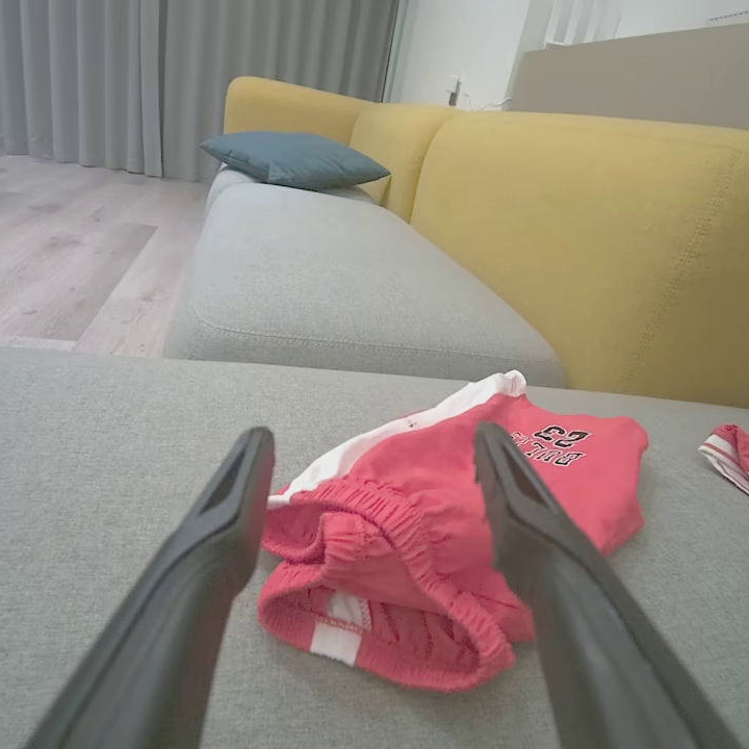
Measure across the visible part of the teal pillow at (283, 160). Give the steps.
Actual size ≈ 57.4 cm
Endpoints: (214, 157), (380, 165)
Apparent size = √((380 - 214)² + (165 - 157)²) = 166 px
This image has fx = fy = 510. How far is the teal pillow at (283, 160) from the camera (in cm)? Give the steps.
Distance = focal length × actual size / apparent size = 510 × 57.4 / 166 = 176.3 cm
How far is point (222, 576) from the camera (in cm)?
7.6
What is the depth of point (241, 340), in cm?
61.8
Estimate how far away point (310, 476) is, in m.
0.27
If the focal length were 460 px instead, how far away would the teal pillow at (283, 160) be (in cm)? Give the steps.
Distance = focal length × actual size / apparent size = 460 × 57.4 / 166 = 159.1 cm
